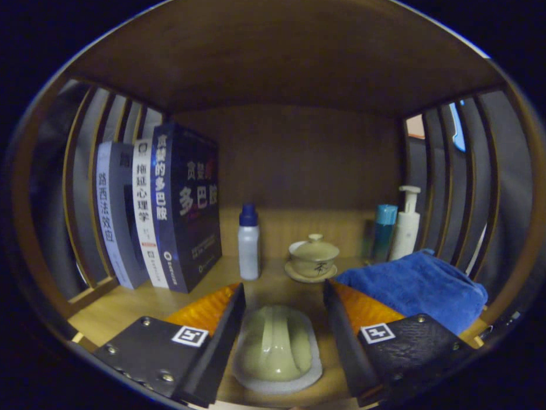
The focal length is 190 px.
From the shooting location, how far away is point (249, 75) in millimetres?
230

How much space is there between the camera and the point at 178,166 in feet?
0.754

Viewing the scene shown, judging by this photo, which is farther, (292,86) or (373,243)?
(373,243)

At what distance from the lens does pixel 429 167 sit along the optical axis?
0.253 m

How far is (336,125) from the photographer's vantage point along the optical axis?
35.1 centimetres

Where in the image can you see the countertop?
(140,303)

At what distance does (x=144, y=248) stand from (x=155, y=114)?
324mm

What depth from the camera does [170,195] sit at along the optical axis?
0.217m

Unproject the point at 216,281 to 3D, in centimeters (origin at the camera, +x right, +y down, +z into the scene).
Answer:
(-9.6, 14.5, 28.8)

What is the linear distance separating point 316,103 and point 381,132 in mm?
161

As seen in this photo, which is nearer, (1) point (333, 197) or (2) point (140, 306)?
(2) point (140, 306)

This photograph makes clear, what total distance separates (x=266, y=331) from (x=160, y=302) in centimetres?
18.6

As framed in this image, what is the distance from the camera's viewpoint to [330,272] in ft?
0.953

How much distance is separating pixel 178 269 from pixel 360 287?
236 mm

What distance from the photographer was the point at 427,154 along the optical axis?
254 millimetres

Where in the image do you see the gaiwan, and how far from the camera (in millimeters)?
(313, 259), 259 millimeters

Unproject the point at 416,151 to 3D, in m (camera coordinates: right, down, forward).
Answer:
(0.299, -0.133, 0.305)

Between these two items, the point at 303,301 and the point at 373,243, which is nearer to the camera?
the point at 303,301

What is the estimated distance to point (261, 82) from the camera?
0.253 m
